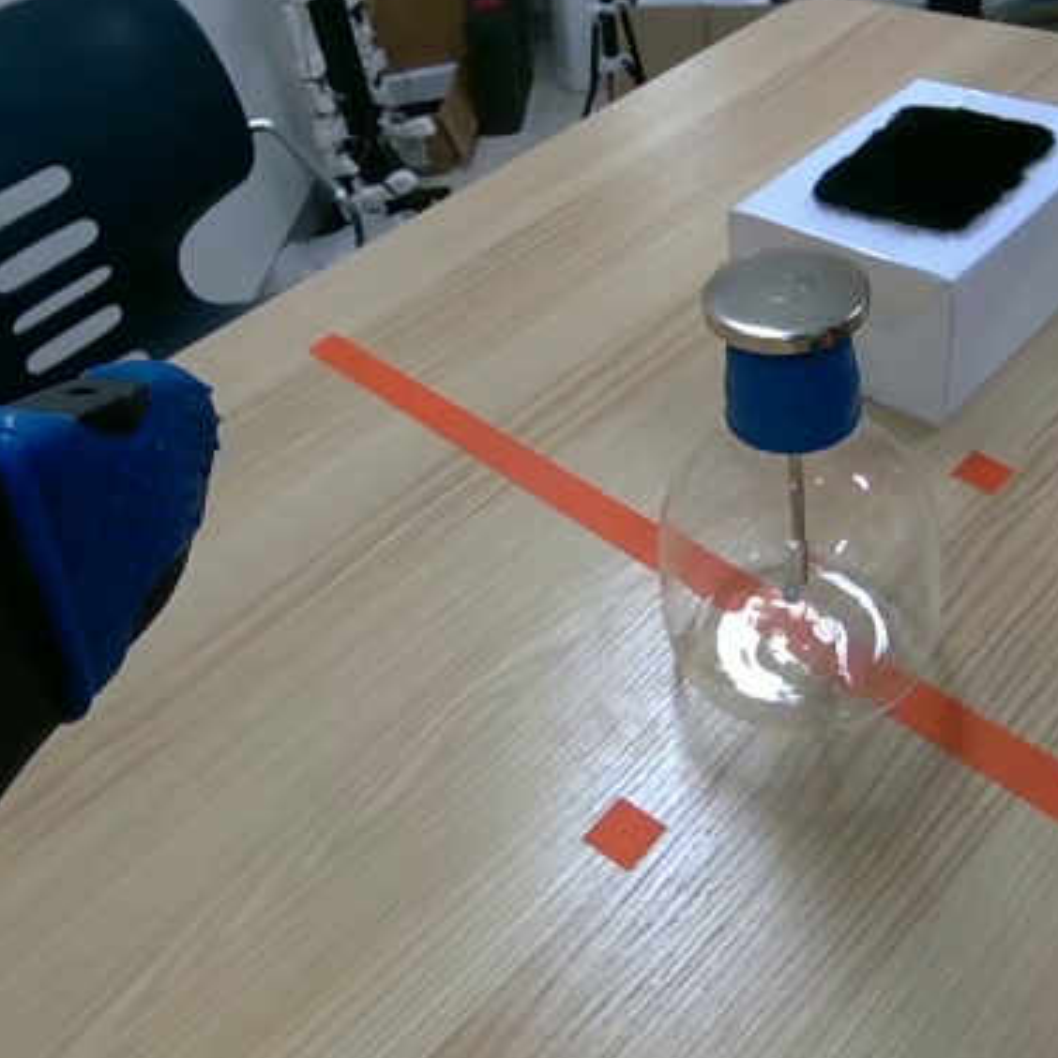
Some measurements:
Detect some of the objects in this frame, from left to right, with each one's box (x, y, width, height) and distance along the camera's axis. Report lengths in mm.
1. cardboard box: [400, 68, 78, 109], 2350 mm
2. cardboard box: [630, 3, 147, 76], 2263 mm
3. clear glass jar: [658, 256, 282, 473], 332 mm

